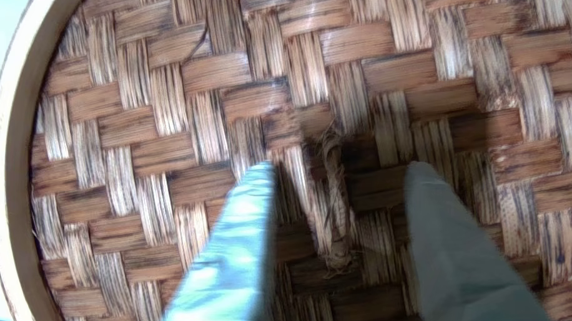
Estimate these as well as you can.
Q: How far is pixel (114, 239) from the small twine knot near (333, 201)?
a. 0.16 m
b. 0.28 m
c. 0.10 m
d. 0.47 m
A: c.
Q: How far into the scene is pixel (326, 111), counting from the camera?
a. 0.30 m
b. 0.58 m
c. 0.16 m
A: c.
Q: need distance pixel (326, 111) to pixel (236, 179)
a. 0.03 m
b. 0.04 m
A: b.
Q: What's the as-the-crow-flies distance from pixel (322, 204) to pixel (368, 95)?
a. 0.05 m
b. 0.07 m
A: a.
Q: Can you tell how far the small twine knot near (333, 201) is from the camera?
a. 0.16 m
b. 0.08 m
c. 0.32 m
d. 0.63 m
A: a.
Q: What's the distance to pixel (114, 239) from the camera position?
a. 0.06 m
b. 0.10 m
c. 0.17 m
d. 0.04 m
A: c.
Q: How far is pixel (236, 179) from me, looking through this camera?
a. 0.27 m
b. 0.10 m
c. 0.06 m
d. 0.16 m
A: d.
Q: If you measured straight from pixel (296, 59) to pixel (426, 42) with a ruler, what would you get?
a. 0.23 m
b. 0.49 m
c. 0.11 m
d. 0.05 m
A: d.
